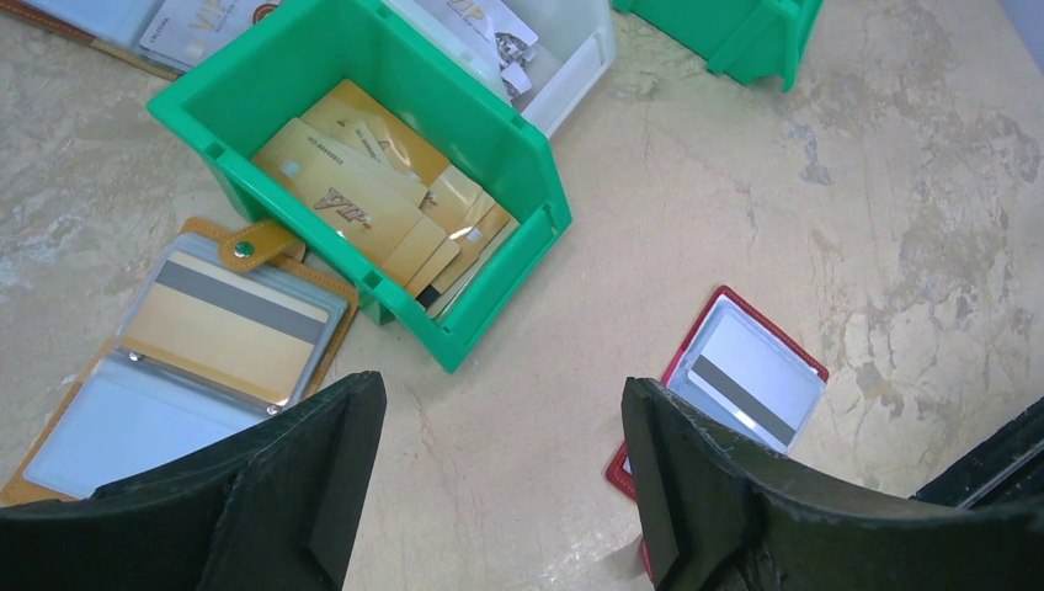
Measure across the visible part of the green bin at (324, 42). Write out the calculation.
Actual size ≈ 18.3 cm
Edges: (231, 43), (523, 279)
Size in pixels = √((523 − 231)² + (279 − 43)²) = 375 px
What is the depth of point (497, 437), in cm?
31.3
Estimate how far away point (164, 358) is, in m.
0.26
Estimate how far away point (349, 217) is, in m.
0.30
